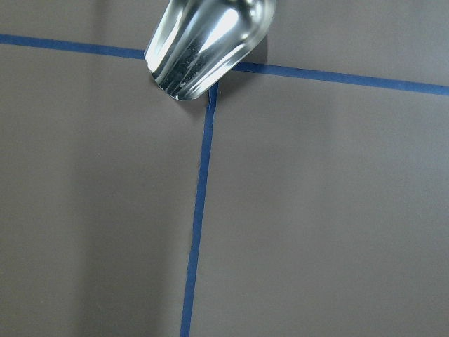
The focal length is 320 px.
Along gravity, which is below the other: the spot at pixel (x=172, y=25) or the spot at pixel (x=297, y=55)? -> spot at pixel (x=297, y=55)
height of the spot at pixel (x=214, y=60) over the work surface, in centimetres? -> 2.3
